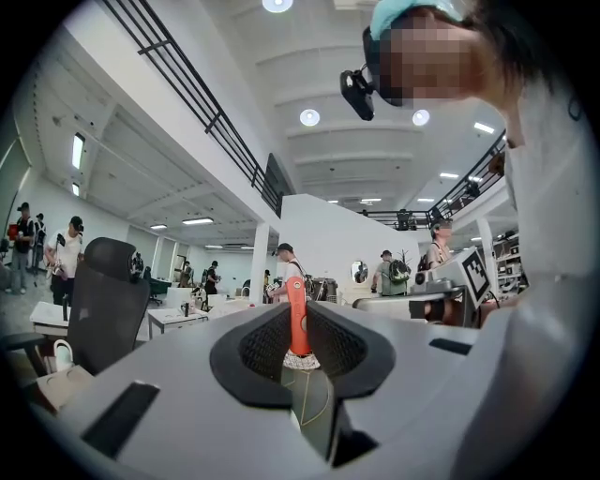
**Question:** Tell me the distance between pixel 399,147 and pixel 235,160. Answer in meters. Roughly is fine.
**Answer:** Somewhere around 6.08 m.

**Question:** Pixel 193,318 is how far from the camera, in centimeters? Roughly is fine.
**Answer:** Maybe 125 cm.

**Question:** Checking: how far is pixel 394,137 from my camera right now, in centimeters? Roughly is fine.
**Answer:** About 406 cm.

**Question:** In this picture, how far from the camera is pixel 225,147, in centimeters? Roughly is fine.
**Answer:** Around 207 cm.

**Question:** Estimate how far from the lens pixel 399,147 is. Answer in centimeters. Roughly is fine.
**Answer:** 444 cm.

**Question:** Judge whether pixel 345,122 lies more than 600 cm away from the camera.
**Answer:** nope

